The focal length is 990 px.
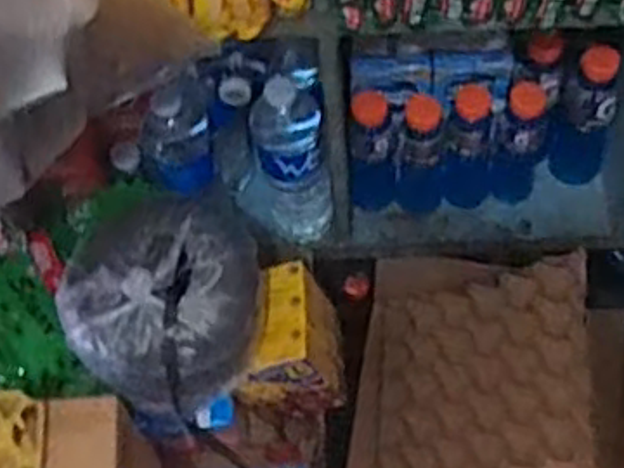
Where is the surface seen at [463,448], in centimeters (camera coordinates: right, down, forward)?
(17.9, 25.3, 115.7)

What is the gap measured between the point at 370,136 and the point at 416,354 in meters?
0.32

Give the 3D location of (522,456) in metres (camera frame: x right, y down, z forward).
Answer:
(0.236, 0.250, 1.095)

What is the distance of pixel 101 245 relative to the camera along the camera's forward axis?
0.92 metres

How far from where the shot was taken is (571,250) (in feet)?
3.85

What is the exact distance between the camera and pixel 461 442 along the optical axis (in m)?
1.16

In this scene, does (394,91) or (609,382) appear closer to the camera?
(394,91)

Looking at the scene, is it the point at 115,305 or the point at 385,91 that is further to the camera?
the point at 385,91

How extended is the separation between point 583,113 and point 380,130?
23.0cm

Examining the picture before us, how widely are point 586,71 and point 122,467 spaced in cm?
67.4

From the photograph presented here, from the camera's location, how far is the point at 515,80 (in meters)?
1.09

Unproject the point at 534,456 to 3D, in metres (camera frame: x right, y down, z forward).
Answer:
(0.248, 0.248, 1.085)

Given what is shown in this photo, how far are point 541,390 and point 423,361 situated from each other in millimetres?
173

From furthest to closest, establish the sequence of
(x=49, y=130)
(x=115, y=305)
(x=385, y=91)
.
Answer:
(x=385, y=91) > (x=115, y=305) > (x=49, y=130)

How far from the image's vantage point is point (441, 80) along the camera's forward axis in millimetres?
1085

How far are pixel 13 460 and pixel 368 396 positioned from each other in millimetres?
660

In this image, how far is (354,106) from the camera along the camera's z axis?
1.09 metres

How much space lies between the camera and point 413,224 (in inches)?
48.26

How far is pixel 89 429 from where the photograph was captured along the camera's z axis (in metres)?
0.70

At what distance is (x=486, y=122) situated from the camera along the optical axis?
1092 mm

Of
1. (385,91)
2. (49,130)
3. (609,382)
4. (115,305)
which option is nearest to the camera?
(49,130)

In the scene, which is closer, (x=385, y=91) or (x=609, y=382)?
(x=385, y=91)

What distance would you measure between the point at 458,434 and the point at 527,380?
0.11 m
